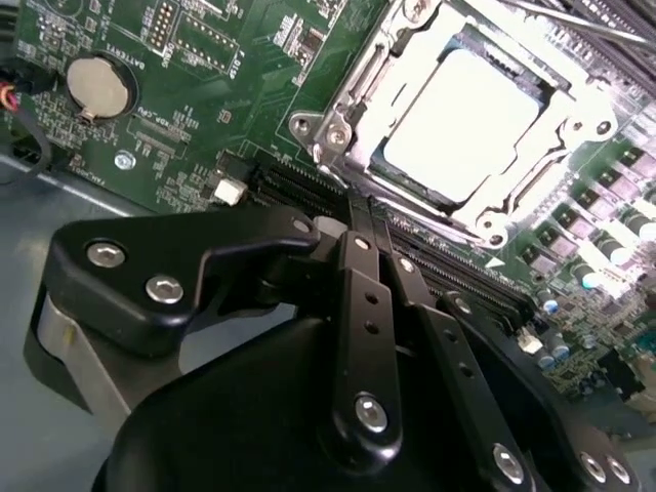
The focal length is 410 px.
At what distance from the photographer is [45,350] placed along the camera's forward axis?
7.8 centimetres

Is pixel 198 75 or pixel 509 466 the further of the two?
pixel 198 75

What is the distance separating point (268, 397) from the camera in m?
0.066

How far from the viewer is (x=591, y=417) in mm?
218

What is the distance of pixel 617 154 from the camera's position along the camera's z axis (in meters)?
0.151

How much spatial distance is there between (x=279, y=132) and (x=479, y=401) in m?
0.111

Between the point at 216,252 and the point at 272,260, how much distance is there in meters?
0.020

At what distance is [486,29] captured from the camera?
0.125m

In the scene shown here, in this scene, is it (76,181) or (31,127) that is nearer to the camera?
(31,127)

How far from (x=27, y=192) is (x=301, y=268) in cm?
11.0

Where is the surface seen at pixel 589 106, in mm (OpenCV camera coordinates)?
(91, -48, 139)

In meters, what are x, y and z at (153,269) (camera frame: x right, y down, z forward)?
(-0.032, 0.005, 0.075)

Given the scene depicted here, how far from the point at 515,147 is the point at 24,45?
0.171 metres

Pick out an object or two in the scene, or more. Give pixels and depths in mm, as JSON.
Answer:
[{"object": "socket", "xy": [338, 132], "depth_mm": 143}]

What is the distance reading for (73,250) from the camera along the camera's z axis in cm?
7.0

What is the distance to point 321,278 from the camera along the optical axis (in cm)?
11.2

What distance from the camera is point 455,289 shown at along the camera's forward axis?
0.183 m

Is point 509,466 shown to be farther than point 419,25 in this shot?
No
